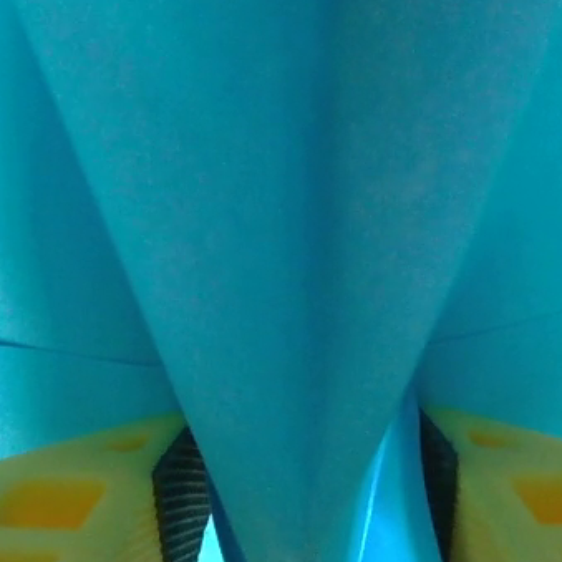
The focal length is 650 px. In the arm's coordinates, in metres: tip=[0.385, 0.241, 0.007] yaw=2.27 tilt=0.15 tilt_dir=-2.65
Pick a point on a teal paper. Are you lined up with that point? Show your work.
Teal paper: at (309, 123)
Going straight down, the gripper lands at: (303, 436)
Offset right in the picture ≈ 0.000 m
Offset up in the picture ≈ 0.048 m
Picture right, in the arm's axes = (cos(yaw), sin(yaw)) = (cos(2.27), sin(2.27)) = (-0.644, 0.765)
Picture up, in the arm's axes = (-sin(yaw), cos(yaw)) = (-0.765, -0.644)
Move = offset right · picture right + offset up · picture up = 0.000 · (-0.644, 0.765) + 0.048 · (-0.765, -0.644) = (-0.037, -0.031) m
Target = tip + move = (0.385, 0.241) + (-0.037, -0.031) = (0.348, 0.210) m
Length of the move = √((-0.037)² + (-0.031)²) = 0.048 m
Lined up (within 0.02 m)? 0.048 ≥ 0.02, so no
